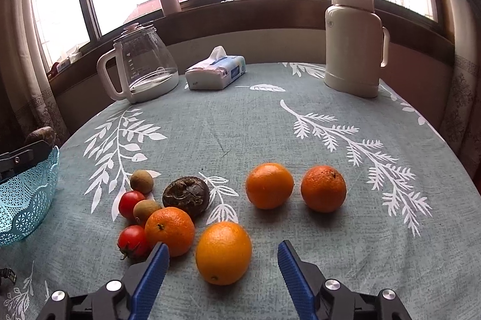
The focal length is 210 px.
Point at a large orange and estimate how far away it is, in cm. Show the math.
Position in the image: (224, 247)
Edge pixels: (196, 249), (250, 257)
Apparent size = √((250 - 196)² + (257 - 249)²) = 55 px
Actual size ≈ 3.5 cm
Distance = focal length · actual size / apparent size = 210 · 3.5 / 55 = 13.4 cm
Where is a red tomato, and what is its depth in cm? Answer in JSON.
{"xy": [130, 198], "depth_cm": 18.5}
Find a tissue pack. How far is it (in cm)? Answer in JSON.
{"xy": [218, 70], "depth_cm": 36.8}
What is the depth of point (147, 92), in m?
0.442
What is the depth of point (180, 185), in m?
0.177
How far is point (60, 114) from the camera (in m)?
0.762
